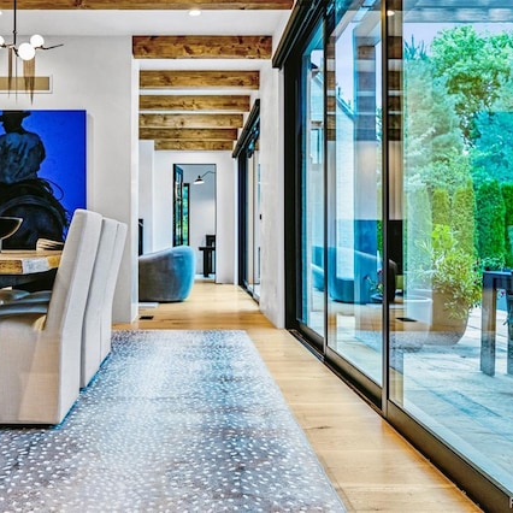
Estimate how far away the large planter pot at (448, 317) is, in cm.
200.8
